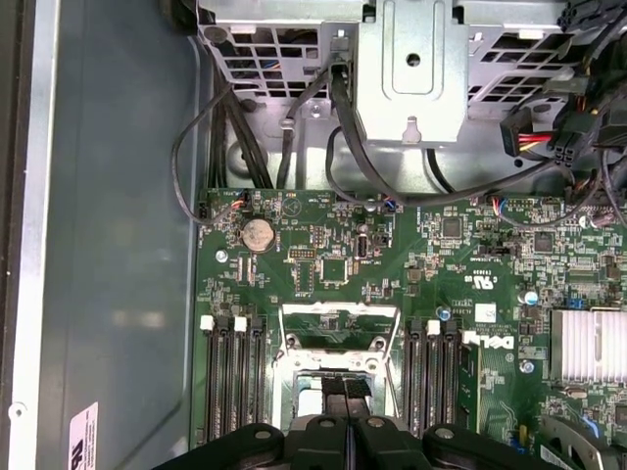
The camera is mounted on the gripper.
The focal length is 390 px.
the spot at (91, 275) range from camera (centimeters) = 14.2
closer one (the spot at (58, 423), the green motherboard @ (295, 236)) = spot at (58, 423)
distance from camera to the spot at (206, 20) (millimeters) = 176
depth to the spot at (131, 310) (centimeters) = 17.3
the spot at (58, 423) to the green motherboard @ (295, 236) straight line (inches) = 6.1
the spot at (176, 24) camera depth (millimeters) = 197
